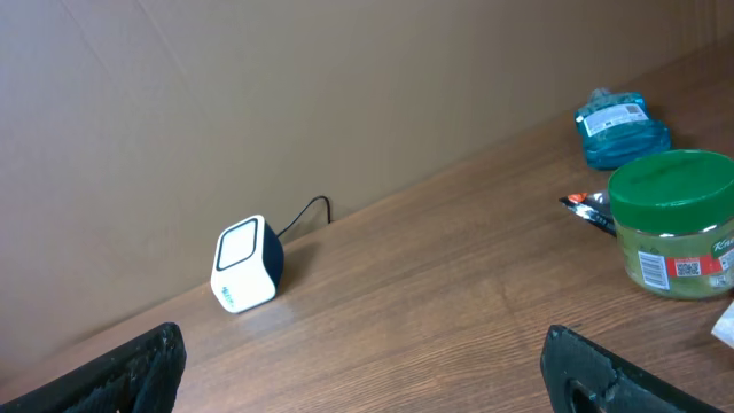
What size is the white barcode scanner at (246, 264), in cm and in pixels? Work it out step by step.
Physical size ~ 11.5 cm
Opposite edges: (211, 282), (282, 247)
Size in the image = sqrt((282 - 211)**2 + (282 - 247)**2) = 79 px
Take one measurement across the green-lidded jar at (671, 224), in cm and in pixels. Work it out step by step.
Physical size ~ 10.0 cm
Opposite edges: (671, 152), (671, 296)
Size in the image = 296 - 152 = 144 px
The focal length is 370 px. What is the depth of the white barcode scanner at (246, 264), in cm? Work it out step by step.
Distance = focal length * physical size / size in the image = 370 * 11.5 / 79 = 53.9 cm
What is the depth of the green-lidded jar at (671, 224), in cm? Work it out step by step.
Distance = focal length * physical size / size in the image = 370 * 10.0 / 144 = 25.7 cm
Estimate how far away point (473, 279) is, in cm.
37.2
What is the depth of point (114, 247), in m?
0.680
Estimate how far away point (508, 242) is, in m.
0.393
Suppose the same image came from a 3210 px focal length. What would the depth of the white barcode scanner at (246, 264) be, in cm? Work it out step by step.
Distance = focal length * physical size / size in the image = 3210 * 11.5 / 79 = 467.3 cm
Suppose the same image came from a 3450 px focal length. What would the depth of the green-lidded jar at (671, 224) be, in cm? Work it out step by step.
Distance = focal length * physical size / size in the image = 3450 * 10.0 / 144 = 239.6 cm
